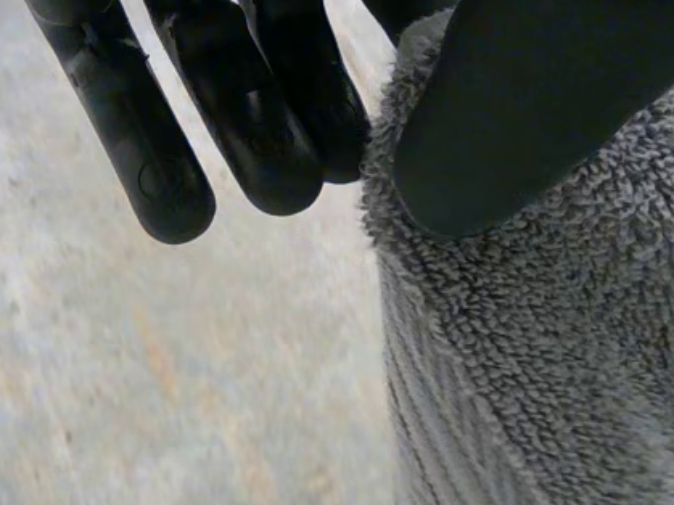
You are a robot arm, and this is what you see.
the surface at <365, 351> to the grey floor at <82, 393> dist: 30 centimeters
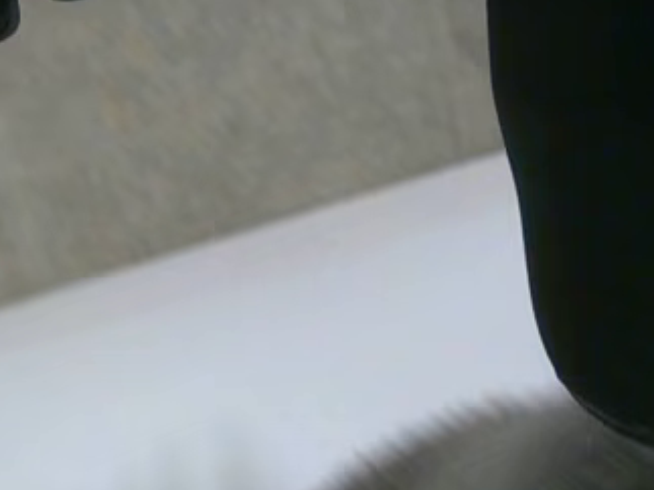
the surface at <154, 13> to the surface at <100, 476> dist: 45 centimeters
